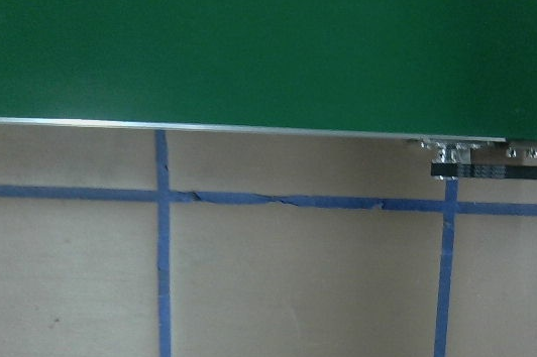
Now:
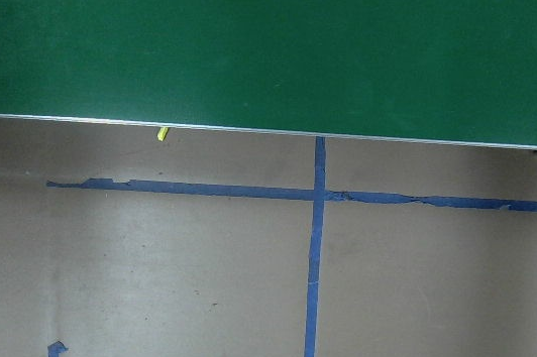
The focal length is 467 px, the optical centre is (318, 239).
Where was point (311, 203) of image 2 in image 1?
[155, 205]
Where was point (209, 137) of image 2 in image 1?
[36, 133]
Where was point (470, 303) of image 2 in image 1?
[345, 316]
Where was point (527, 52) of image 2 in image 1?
[361, 21]
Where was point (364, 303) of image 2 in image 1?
[223, 317]
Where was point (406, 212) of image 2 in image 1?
[264, 214]
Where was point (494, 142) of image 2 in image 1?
[325, 130]
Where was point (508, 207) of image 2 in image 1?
[381, 206]
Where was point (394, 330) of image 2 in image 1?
[259, 348]
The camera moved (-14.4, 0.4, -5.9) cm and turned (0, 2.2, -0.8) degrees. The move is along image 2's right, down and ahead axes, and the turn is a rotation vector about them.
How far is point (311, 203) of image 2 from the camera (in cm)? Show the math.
Same point in image 1: (155, 205)
Lens distortion: small
With the camera's turn undone = (155, 205) rotated by (0, -2.2, 0.8) degrees = (135, 202)
Parallax in x = 135 − 311 = -176 px
Pixels from centre = 135 − 318 = -183 px
Depth = (focal length × move right − pixels from centre × move ahead) ÷ parallax = (467 × (-14.4) − (-183) × (-5.9)) ÷ (-176) = (-6724.8 − 1079.7) ÷ (-176) = -7804.5 ÷ (-176) = 44.3 cm
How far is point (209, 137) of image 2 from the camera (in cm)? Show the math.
Same point in image 1: (36, 133)
Lens distortion: small
With the camera's turn undone = (36, 133) rotated by (0, -2.2, 0.8) degrees = (13, 126)
Parallax in x = 13 − 209 = -196 px
Pixels from centre = 13 − 318 = -305 px
Depth = (focal length × move right − pixels from centre × move ahead) ÷ parallax = (467 × (-14.4) − (-305) × (-5.9)) ÷ (-196) = (-6724.8 − 1799.5) ÷ (-196) = -8524.3 ÷ (-196) = 43.5 cm
